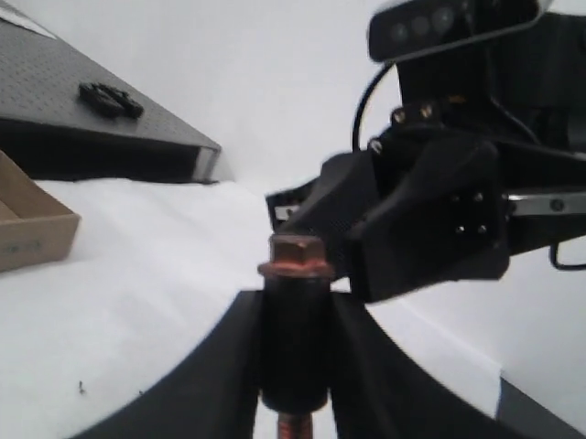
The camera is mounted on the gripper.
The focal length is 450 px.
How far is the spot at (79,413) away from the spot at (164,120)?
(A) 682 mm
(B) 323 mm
(A)
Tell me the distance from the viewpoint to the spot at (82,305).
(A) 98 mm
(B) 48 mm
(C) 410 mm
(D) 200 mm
(C)
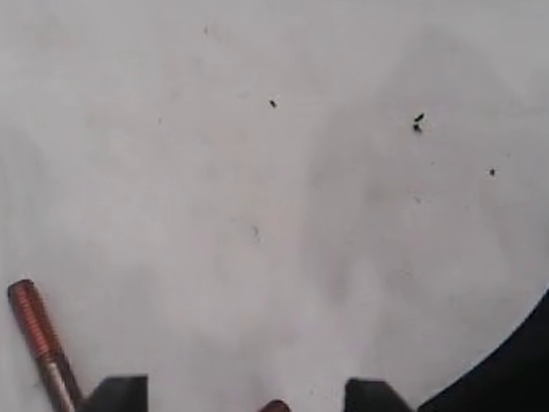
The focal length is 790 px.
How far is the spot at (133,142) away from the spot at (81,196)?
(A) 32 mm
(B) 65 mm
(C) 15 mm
(A)
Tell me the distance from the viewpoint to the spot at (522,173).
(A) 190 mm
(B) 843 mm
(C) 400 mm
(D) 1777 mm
(C)
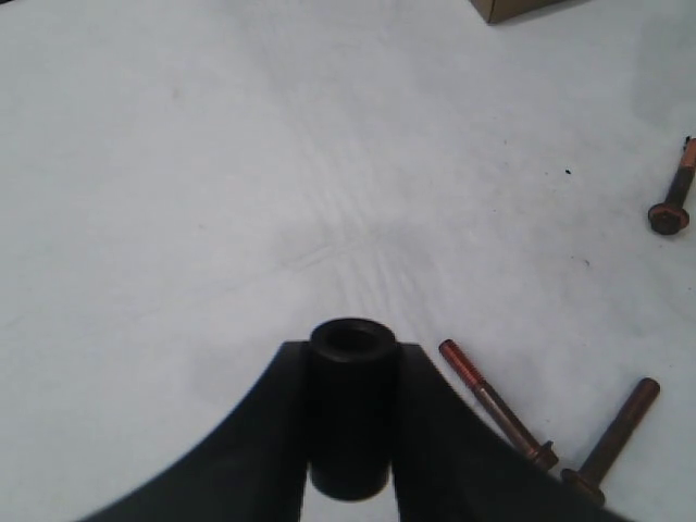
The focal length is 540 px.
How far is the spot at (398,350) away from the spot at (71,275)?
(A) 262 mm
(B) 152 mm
(A)
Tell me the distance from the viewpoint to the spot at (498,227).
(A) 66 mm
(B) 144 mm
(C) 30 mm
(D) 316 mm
(D)
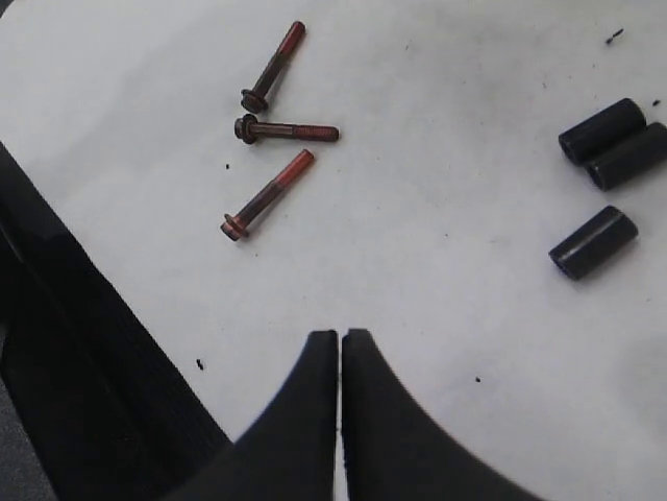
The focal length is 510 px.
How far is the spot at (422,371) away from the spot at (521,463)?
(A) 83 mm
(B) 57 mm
(B)
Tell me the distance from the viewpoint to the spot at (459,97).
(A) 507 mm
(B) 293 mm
(B)
